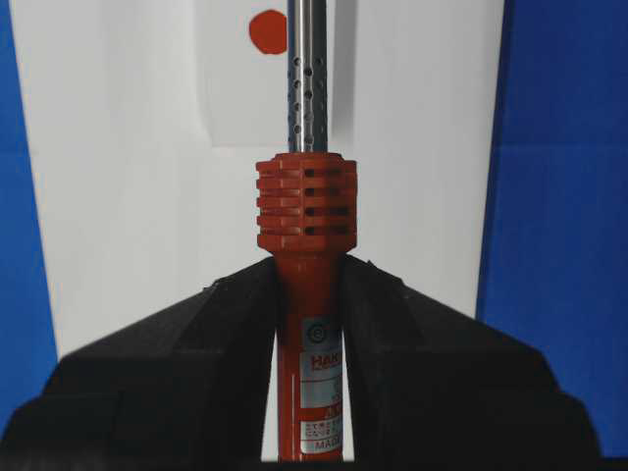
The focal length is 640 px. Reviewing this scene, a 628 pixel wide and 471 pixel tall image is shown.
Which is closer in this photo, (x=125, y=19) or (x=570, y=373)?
(x=125, y=19)

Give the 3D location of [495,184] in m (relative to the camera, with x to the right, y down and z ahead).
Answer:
(0.098, -0.032, 0.337)

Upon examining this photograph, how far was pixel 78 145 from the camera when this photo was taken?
0.309 m

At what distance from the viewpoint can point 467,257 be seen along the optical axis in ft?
1.144

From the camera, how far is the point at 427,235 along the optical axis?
1.123 ft

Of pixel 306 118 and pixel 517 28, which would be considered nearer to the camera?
pixel 306 118

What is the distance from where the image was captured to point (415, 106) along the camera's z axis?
0.320 m

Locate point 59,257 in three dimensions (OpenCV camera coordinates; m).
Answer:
(-0.128, 0.007, 0.325)

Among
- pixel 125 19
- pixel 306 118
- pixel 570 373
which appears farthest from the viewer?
pixel 570 373

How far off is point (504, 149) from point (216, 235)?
0.156 meters

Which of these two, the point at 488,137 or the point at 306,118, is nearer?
the point at 306,118

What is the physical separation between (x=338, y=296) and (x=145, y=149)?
0.192m

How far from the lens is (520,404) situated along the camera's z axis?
0.240 feet

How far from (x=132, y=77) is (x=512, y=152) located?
19.4cm

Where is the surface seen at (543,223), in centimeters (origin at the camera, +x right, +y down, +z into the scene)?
(12.6, -1.2, 34.5)

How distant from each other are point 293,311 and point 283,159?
36mm

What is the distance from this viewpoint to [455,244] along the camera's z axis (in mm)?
346

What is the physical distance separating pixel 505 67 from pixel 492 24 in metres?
0.022

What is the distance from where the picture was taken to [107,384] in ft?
0.248

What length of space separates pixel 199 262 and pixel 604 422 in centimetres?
26.5

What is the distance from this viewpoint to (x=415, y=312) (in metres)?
0.102

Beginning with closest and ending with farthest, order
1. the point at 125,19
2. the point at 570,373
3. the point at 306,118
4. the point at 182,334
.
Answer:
1. the point at 182,334
2. the point at 306,118
3. the point at 125,19
4. the point at 570,373

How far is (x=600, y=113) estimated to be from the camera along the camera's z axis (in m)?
0.328
